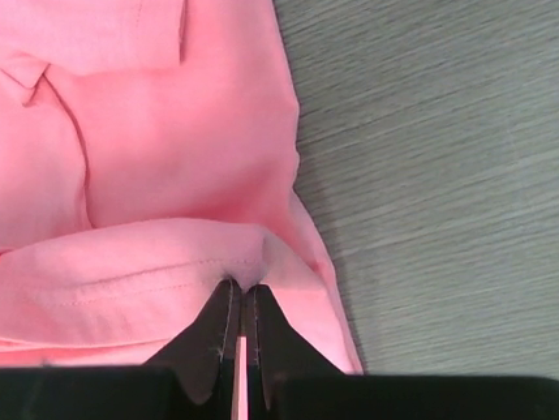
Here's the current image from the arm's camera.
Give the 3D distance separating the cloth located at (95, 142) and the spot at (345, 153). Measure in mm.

Somewhere around 110mm.

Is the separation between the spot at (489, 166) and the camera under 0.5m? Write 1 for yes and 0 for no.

1

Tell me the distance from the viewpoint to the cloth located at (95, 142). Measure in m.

0.226m.

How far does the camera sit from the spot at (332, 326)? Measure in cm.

22.2cm from the camera.

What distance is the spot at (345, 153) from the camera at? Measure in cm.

Looks like 21.2cm.

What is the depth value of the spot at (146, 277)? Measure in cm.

Maybe 16.6cm.

